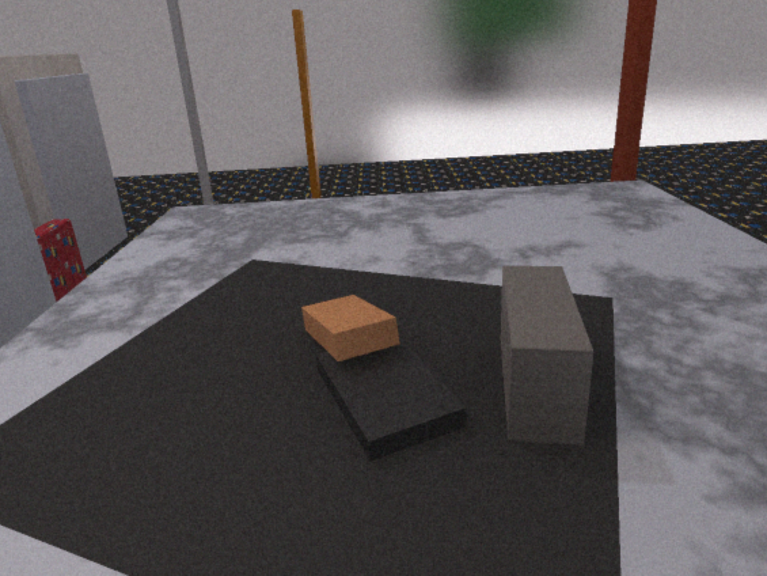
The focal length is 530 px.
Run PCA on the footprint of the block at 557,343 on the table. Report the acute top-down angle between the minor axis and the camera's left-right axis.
Around 11°.
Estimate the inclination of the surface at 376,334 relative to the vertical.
Around 13°.
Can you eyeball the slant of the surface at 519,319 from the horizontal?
Around 0°.
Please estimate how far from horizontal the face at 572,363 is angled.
Around 90°.
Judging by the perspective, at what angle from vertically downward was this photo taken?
Around 65°.
